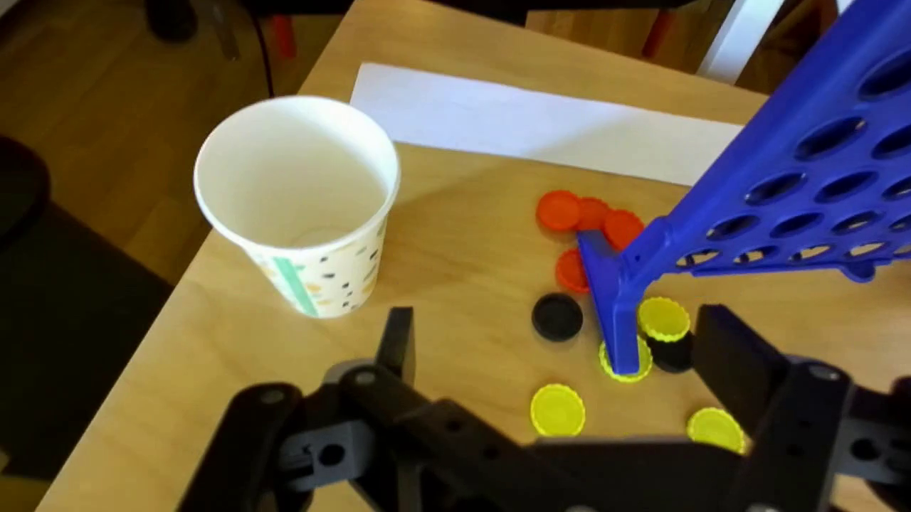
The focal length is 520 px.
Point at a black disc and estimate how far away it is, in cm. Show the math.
Pixel: (557, 318)
Edge pixels: (532, 317), (583, 317)
Span in the image = 583 - 532 = 51 px
True span ≈ 3.2 cm
Distance from the camera = focal length * true span / span in the image = 520 * 3.2 / 51 = 32.6 cm
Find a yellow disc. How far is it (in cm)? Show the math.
Pixel: (557, 410)
Edge pixels: (529, 410), (585, 410)
Span in the image = 585 - 529 = 56 px
True span ≈ 3.2 cm
Distance from the camera = focal length * true span / span in the image = 520 * 3.2 / 56 = 29.7 cm
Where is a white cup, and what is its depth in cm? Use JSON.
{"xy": [296, 206], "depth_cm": 29.5}
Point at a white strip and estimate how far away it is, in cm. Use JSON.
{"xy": [541, 124], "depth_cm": 40.3}
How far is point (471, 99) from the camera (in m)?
0.408
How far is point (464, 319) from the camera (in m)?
0.320
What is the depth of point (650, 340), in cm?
32.1
